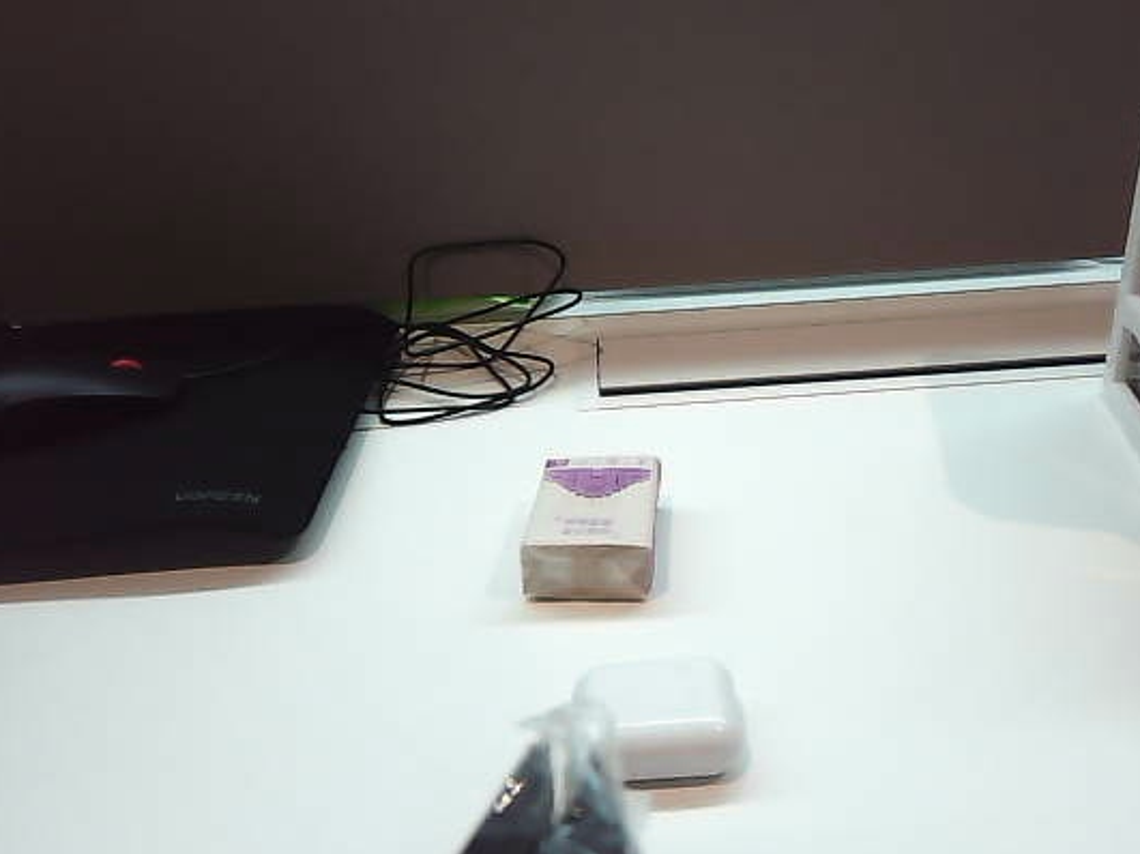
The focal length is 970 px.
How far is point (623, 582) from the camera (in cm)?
40.0
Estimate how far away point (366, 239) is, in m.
0.664
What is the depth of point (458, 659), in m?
0.374
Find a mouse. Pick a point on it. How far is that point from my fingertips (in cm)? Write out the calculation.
Where the fingertips would meet: pixel (562, 787), depth ≈ 9.5 cm
Mouse: pixel (22, 395), depth ≈ 51.2 cm
Ahead = object depth - fingertip depth = 51.2 - 9.5 = 41.7 cm
Right of the fingertips ≈ -32.3 cm
Down from the fingertips ≈ -3.9 cm
Total distance = √(ahead² + right² + down²) = √(41.7² + (-32.3)² + (-3.9)²) = 52.9 cm
